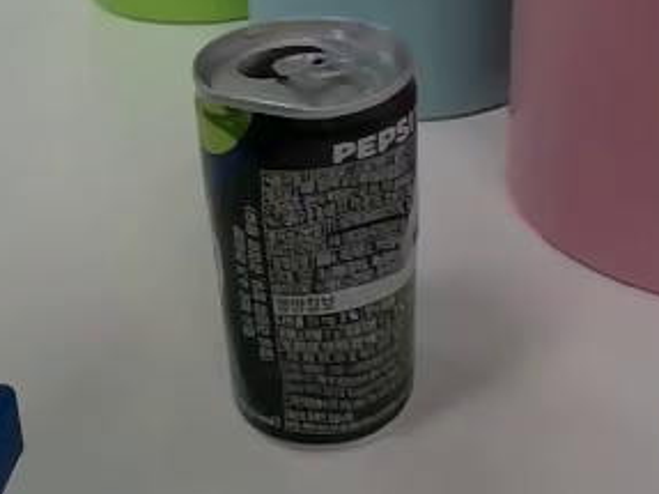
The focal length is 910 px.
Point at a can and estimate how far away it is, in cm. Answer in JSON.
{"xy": [311, 164], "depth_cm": 19.8}
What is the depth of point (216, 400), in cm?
26.1
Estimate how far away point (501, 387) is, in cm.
26.3
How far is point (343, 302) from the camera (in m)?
0.22
